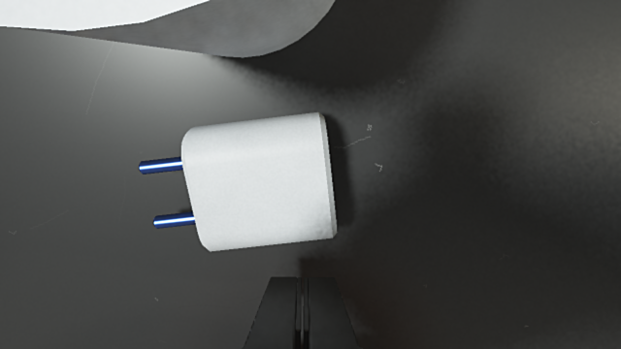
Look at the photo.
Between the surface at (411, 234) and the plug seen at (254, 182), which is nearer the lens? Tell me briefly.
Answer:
Going with the plug seen at (254, 182).
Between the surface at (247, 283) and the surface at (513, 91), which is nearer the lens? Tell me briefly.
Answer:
Going with the surface at (513, 91).
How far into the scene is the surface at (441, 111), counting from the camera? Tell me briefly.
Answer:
Roughly 12.1 centimetres.
